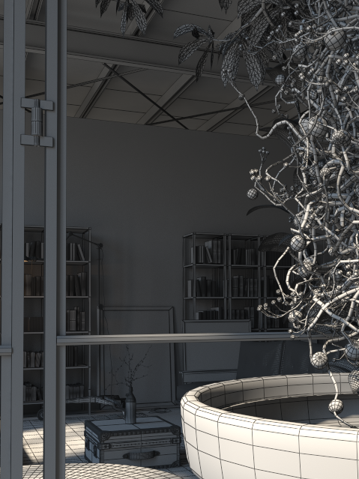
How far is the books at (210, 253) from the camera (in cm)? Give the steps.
Edge pixels: (211, 240), (212, 263)
Real size: about 31.5 cm
Size in pixels = sqrt((212 - 211)^2 + (263 - 240)^2) = 23 px
Focal length: about 660 px
Depth = focal length * real size / size in pixels = 660 * 31.5 / 23 = 903.9 cm
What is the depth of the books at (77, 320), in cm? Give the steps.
Edge pixels: (77, 306), (77, 330)
Real size: about 29.9 cm
Size in pixels = 330 - 306 = 24 px
Depth = focal length * real size / size in pixels = 660 * 29.9 / 24 = 822.2 cm
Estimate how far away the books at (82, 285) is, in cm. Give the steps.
Edge pixels: (81, 272), (82, 295)
Real size: about 29.2 cm
Size in pixels = sqrt((82 - 81)^2 + (295 - 272)^2) = 23 px
Depth = focal length * real size / size in pixels = 660 * 29.2 / 23 = 837.9 cm
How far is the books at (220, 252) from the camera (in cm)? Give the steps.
Edge pixels: (219, 239), (219, 263)
Real size: about 32.7 cm
Size in pixels = 263 - 239 = 24 px
Depth = focal length * real size / size in pixels = 660 * 32.7 / 24 = 899.3 cm
